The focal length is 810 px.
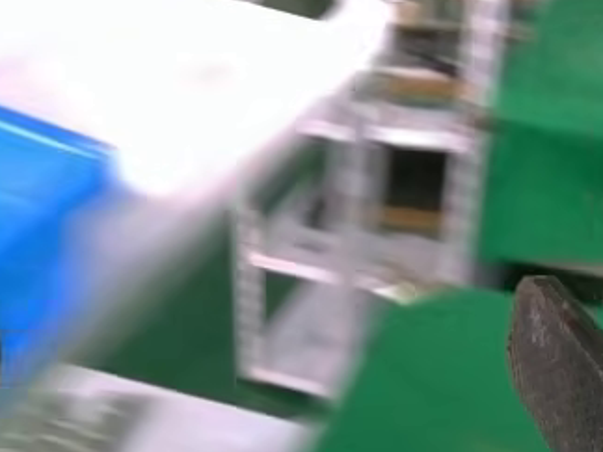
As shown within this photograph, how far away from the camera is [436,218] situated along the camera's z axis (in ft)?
7.816

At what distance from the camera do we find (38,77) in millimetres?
536

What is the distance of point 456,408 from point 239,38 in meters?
0.365

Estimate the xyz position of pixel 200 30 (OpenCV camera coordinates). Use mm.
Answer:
(-80, -150, 623)

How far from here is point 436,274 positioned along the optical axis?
221.2cm

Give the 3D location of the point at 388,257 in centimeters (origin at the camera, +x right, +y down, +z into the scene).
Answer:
(22.5, 8.7, 226.8)

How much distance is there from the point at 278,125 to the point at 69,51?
179 mm

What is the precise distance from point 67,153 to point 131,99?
23.7 cm

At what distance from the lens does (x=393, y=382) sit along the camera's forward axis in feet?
2.451

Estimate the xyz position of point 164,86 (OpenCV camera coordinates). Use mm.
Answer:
(-95, -95, 548)

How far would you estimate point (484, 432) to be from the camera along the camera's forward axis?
0.691 meters

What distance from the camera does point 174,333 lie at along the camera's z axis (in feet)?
7.475

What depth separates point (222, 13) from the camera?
0.653 metres

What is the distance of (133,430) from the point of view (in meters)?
0.863

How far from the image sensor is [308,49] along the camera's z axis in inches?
24.45
